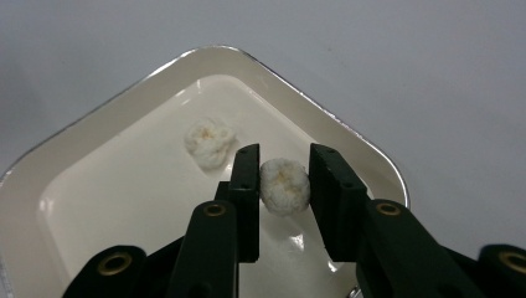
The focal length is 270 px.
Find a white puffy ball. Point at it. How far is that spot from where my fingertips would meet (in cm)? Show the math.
Where the fingertips would meet: pixel (283, 164), depth ≈ 11.2 cm
White puffy ball: pixel (284, 185), depth ≈ 9.1 cm
Ahead = object depth − fingertip depth = 9.1 − 11.2 = -2.1 cm
Right of the fingertips ≈ -0.1 cm
Down from the fingertips ≈ 0.6 cm
Straight-line distance = √(ahead² + right² + down²) = √((-2.1)² + (-0.1)² + 0.6²) = 2.2 cm
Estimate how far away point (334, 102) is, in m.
0.158
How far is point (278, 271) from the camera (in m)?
0.112
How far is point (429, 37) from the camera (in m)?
0.179
